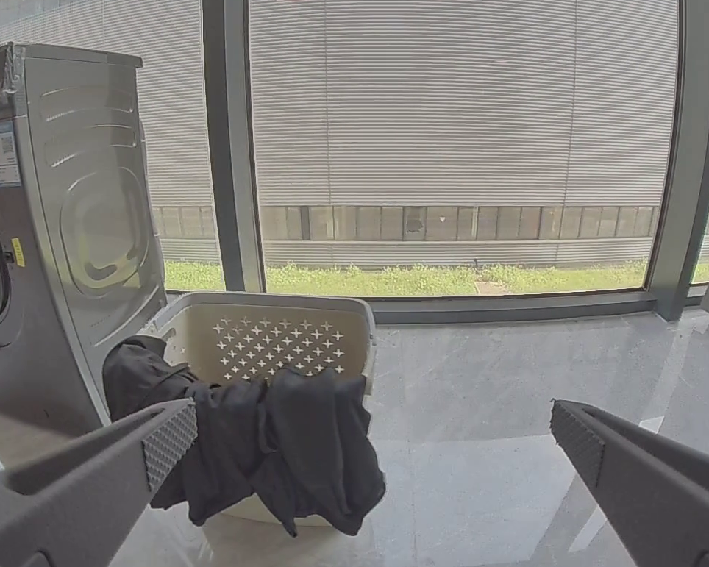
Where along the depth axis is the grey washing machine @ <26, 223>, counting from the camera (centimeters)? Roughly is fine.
About 55 centimeters

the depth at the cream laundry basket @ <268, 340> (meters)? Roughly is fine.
About 0.78 meters

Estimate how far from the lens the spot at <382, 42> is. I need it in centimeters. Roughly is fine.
About 93 centimeters

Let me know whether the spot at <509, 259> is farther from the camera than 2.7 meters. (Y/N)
N

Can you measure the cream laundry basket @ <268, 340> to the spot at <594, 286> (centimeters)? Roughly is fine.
About 115 centimeters

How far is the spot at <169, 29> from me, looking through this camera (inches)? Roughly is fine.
About 36 inches

